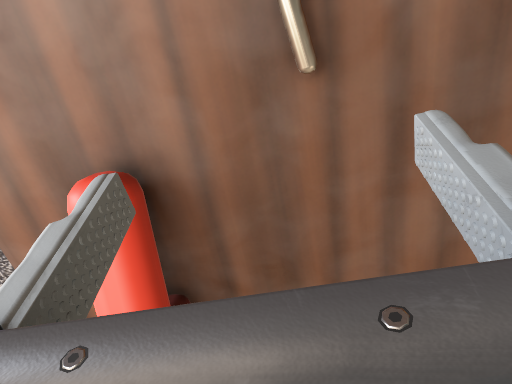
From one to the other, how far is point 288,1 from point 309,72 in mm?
40

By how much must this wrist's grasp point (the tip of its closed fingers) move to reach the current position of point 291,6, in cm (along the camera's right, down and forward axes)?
(1.6, -8.8, 5.9)

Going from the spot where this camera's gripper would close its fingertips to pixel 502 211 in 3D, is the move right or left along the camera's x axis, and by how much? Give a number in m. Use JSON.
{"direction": "right", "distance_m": 0.052}

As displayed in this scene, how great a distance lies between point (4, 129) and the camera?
0.266m

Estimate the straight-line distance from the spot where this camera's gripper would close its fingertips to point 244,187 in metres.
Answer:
0.134

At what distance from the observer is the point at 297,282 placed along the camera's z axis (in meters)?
0.335

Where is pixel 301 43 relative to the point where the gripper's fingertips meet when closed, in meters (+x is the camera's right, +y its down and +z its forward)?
(0.022, -0.072, 0.069)

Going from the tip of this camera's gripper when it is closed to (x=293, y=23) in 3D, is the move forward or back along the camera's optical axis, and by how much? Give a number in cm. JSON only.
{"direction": "forward", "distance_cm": 6.3}

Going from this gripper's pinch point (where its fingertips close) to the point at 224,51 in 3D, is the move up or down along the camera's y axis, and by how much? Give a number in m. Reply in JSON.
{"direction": "up", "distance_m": 0.073}

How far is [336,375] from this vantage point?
0.052 m

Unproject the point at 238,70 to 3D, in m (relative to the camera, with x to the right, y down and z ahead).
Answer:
(-0.011, -0.073, 0.242)

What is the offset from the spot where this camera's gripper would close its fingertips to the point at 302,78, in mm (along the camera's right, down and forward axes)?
(25, -59, 91)

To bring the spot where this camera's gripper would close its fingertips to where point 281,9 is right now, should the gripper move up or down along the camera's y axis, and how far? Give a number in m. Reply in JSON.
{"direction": "up", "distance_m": 0.088}

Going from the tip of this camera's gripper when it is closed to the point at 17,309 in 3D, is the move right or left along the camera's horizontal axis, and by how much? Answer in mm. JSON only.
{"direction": "left", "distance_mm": 61}

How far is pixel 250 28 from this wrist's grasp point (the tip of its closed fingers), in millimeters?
114

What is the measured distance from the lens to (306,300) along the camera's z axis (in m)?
0.064

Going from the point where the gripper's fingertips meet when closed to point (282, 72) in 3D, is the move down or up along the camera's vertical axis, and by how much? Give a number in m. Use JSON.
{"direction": "up", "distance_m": 0.063}

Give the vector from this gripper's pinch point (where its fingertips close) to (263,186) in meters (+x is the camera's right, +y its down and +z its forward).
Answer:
(0.003, 0.006, 0.133)
